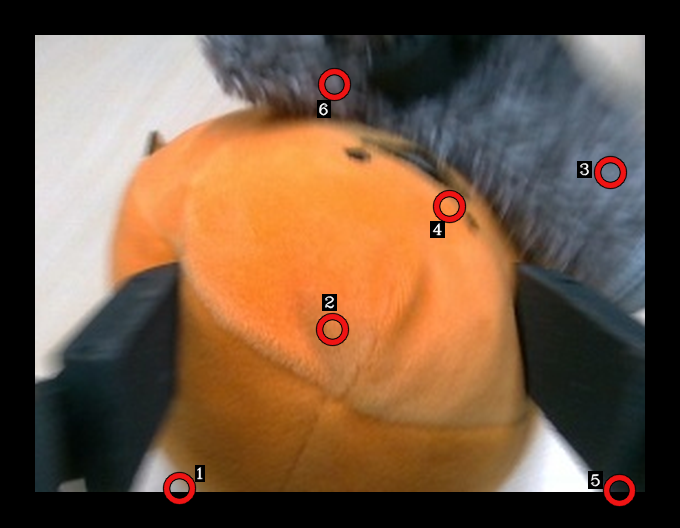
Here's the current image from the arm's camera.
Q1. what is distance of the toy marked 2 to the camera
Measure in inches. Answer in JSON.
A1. {"result_in": 3.0}

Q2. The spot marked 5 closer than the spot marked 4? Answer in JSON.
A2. {"result": true}

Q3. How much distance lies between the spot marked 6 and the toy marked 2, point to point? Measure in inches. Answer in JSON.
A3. {"result_in": 2.1}

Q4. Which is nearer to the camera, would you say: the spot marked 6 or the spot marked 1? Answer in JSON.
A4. {"result": "spot marked 6"}

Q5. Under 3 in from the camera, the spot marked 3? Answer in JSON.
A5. {"result": false}

